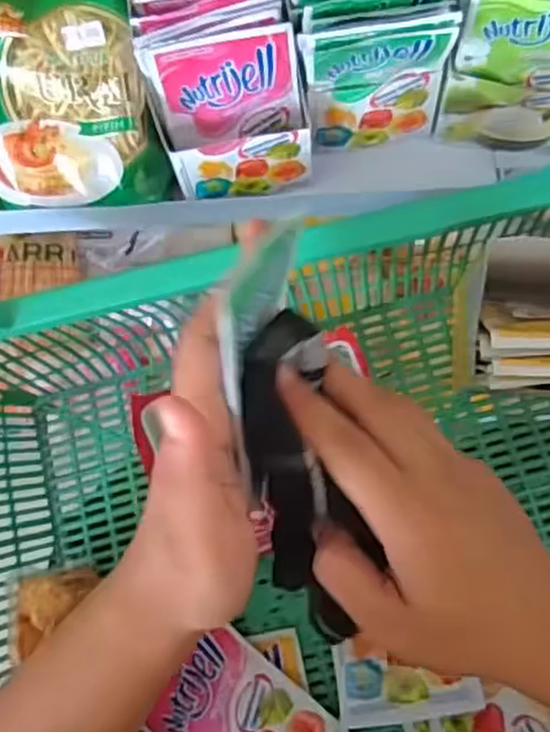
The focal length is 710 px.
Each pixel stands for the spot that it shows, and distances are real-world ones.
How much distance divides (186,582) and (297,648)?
186 millimetres

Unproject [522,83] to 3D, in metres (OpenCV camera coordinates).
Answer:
(0.142, -0.163, 0.388)

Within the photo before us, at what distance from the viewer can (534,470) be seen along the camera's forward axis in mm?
432

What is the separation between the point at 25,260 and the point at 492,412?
0.577 meters

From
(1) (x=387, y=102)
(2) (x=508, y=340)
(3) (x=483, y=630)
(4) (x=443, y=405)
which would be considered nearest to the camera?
(3) (x=483, y=630)

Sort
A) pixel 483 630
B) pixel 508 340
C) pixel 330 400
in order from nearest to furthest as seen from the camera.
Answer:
pixel 483 630 < pixel 330 400 < pixel 508 340

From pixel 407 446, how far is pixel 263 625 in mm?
193

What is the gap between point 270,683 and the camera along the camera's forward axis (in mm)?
413

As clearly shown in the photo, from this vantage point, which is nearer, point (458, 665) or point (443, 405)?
point (458, 665)

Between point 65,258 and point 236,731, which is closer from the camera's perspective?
point 236,731

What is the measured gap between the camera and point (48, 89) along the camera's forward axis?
39.5cm

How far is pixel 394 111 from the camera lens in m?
0.419

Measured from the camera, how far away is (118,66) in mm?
389

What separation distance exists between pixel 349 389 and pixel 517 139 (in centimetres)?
22.6

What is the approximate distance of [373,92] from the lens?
1.311 feet

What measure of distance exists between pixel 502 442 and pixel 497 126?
0.644ft

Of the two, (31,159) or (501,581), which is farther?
(31,159)

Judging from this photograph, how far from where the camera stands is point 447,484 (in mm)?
292

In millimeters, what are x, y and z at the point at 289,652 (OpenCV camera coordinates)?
(9, 164, 421)

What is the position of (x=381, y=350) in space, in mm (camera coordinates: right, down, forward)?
(71, -10, 463)

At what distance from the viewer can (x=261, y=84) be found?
0.388 metres

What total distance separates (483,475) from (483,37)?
235 millimetres

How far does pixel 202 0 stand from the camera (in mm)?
365
